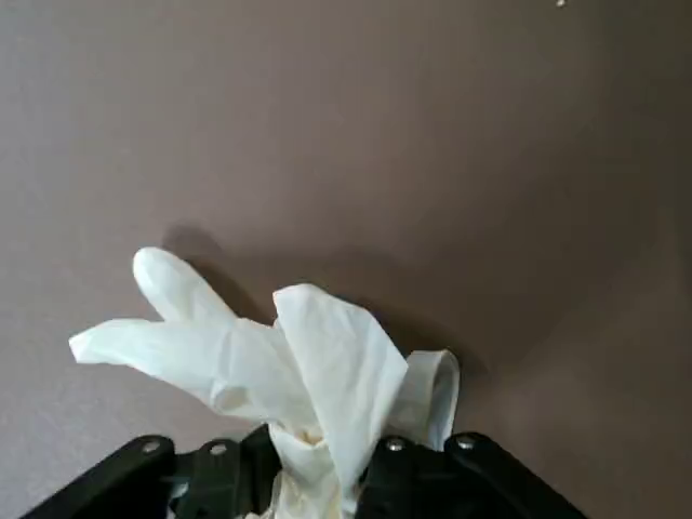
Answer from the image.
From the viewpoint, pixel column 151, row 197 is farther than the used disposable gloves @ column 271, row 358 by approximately 2.0 centimetres.
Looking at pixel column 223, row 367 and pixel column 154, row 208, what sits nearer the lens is pixel column 223, row 367.
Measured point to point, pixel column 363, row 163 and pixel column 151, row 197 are 7.5 centimetres apart.
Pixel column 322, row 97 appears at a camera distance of 14.3 centimetres.
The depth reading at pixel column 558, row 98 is 14.4 centimetres.
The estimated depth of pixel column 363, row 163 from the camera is 14.5 centimetres.
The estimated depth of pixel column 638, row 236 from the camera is 14.8 centimetres.
